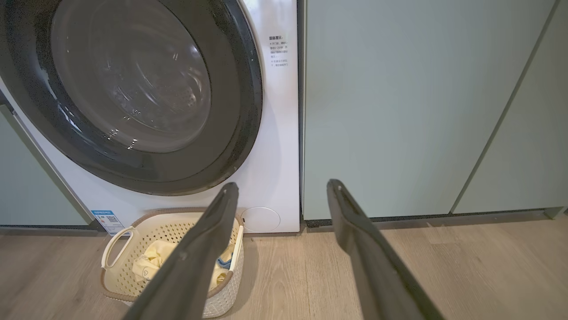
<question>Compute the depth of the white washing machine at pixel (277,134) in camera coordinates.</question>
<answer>45.9 cm</answer>
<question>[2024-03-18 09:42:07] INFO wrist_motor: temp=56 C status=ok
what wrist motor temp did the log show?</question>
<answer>56 C</answer>
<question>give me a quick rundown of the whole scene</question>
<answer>A white front-loading washer with a dark-rimmed round door sits on the left, next to pale grey-green cabinet panels. A cream basket with some cloth items in it is on the wood-look floor in front of the washer. Two dark gripper fingers reach in from the bottom edge.</answer>
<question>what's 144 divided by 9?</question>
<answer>It's 16</answer>
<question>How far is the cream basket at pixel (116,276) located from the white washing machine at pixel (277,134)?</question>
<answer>47.3 cm</answer>
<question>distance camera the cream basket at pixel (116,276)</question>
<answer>46.5 cm</answer>
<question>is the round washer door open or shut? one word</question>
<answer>Shut</answer>
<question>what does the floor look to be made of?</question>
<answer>It looks like wood or wood-effect planks.</answer>
